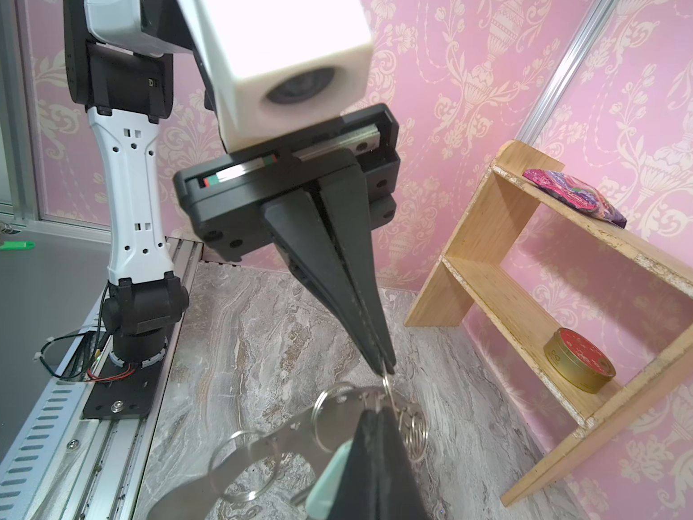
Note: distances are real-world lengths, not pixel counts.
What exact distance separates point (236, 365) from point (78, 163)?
1.577 feet

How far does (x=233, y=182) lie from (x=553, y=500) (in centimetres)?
74.0

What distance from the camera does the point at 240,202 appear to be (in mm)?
126

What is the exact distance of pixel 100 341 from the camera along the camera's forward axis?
502 millimetres

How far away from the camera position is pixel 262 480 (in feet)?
1.39

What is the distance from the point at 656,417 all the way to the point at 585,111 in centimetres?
61.4

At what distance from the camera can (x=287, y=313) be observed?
2.236 ft

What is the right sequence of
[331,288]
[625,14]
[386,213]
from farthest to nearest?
[625,14]
[386,213]
[331,288]

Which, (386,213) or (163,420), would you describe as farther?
(163,420)

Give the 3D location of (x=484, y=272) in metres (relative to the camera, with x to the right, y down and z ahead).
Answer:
(0.332, 0.027, 0.693)

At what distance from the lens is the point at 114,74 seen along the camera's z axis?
343mm

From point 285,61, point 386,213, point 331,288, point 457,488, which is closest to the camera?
point 285,61

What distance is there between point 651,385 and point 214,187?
53.2 cm

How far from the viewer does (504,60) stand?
67.5 centimetres

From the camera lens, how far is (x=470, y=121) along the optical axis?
740 millimetres

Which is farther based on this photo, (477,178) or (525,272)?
(477,178)

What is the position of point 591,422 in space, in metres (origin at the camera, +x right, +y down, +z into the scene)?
(0.339, 0.211, 0.389)

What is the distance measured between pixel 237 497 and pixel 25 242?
0.56 metres

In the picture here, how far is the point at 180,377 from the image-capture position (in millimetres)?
500

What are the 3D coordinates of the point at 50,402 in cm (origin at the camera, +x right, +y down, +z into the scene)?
(-37.0, 16.7, 42.4)

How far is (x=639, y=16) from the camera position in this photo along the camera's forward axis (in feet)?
1.87

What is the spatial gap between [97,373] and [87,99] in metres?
0.34

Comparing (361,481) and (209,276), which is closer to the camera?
(361,481)
